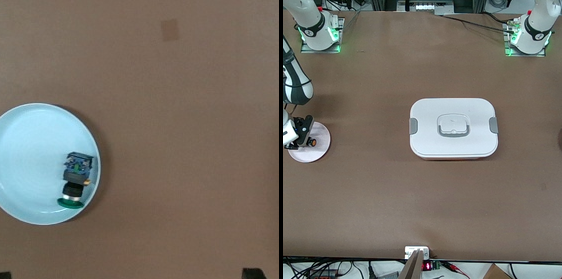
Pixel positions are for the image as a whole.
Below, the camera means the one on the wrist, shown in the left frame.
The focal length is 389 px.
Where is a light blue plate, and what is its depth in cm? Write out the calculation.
Position in the image: (16, 152)
Edges: (40, 103), (40, 224)
Size in the image = 224 - 103 = 121 px
Actual size ≈ 18.3 cm
Distance = focal length · actual size / size in the image = 389 · 18.3 / 121 = 58.8 cm
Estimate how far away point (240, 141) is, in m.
0.56
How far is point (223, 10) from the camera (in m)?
0.54
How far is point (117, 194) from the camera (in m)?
0.58
